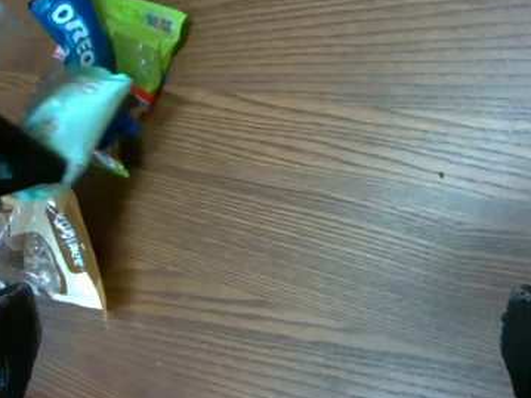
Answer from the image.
The Euclidean distance from the gripper fingertips to the packet @ x=21, y=241 is 41.2 cm.
To center on the blue wrapper @ x=62, y=11, the arm must translate left.
The forward offset of the blue wrapper @ x=62, y=11 from the gripper's fingertips along the gripper's axis is 35.9 cm.
